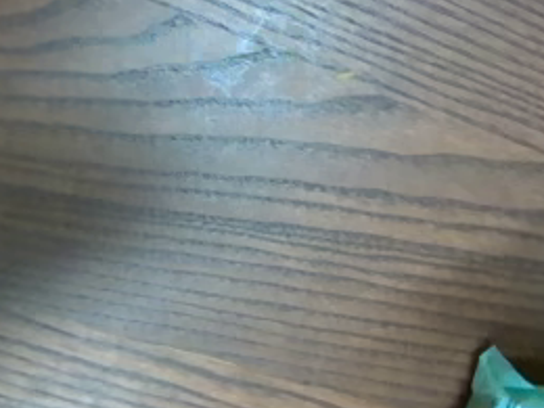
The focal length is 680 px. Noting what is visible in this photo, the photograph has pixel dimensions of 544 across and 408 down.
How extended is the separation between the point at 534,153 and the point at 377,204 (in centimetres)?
6.8

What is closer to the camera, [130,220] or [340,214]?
[130,220]

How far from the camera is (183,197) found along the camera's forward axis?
0.254 m

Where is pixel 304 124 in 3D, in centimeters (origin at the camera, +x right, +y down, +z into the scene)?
(1.1, -2.9, 26.1)

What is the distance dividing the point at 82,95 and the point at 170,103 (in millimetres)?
31

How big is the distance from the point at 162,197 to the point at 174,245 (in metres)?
0.019

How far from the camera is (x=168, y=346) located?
0.265 m

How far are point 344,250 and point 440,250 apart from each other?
42 mm

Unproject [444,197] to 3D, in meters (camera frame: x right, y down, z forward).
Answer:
(0.068, -0.002, 0.285)

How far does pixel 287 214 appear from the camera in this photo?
26.7 centimetres

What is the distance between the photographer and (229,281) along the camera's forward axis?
0.266 meters

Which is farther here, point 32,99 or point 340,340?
point 340,340

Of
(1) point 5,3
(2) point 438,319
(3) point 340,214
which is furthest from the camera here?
(2) point 438,319

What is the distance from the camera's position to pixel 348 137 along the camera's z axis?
0.267 metres

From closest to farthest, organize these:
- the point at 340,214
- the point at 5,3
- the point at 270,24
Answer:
the point at 5,3 < the point at 270,24 < the point at 340,214

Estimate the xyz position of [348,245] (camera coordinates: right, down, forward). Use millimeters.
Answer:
(29, 17, 278)

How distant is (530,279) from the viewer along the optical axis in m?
0.306

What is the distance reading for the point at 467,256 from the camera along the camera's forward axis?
11.61 inches

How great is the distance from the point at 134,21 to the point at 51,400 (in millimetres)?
147

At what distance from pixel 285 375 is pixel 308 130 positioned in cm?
10.1

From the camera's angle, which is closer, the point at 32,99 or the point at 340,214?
the point at 32,99

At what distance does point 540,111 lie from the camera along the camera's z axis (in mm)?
289

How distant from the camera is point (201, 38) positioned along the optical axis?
0.243m
